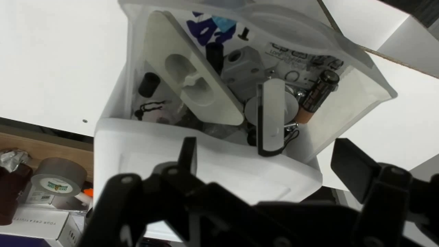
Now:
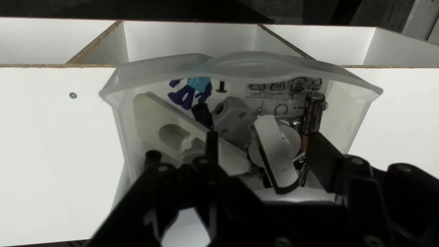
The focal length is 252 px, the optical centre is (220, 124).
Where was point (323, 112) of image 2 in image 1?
[330, 92]
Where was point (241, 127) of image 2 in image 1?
[248, 81]
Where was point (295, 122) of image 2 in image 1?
[299, 93]
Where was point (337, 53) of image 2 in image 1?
[360, 28]
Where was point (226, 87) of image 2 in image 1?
[249, 36]
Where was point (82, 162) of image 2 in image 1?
[71, 55]
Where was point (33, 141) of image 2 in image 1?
[20, 14]
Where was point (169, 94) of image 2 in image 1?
[188, 22]
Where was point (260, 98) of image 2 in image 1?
[277, 59]
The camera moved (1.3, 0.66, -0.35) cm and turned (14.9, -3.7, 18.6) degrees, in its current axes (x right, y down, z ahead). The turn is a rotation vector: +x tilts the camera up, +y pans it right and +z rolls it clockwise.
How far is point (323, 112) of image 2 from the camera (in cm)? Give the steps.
Same point in image 1: (330, 92)
Lens distortion: small
With the camera's turn undone = (330, 92) rotated by (-14.9, 3.7, -18.6) degrees = (342, 120)
Parallax in x = 342 - 323 = 19 px
Pixels from centre = 342 - 220 = 122 px
Depth = (focal length * move right - pixels from centre * move ahead) / parallax = (252 * 1.3 - 122 * (-0.35)) / 19 = (327.6 - (-42.7)) / 19 = 370.3 / 19 = 19.5 cm
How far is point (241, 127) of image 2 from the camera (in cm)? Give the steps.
Same point in image 1: (248, 81)
Lens distortion: small
With the camera's turn undone = (248, 81) rotated by (-14.9, 3.7, -18.6) degrees = (259, 137)
Parallax in x = 259 - 241 = 18 px
Pixels from centre = 259 - 220 = 39 px
Depth = (focal length * move right - pixels from centre * move ahead) / parallax = (252 * 1.3 - 39 * (-0.35)) / 18 = (327.6 - (-13.65)) / 18 = 341.25 / 18 = 19.0 cm
